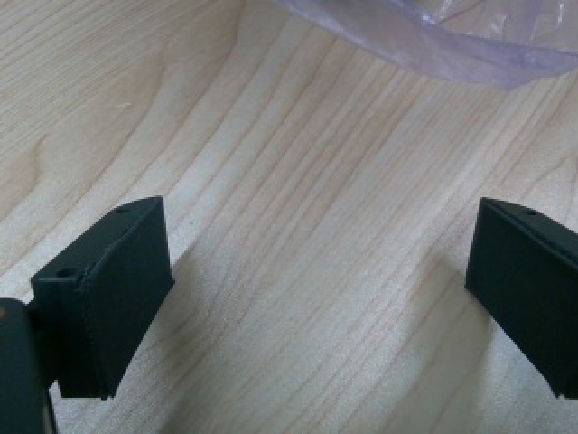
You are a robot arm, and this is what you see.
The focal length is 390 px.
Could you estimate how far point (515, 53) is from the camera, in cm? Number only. 13.1
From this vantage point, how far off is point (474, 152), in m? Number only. 0.121
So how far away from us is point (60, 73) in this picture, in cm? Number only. 13.4
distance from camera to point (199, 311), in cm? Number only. 9.9
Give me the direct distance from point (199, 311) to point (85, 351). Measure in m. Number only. 0.037
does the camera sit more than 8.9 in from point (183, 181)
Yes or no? no
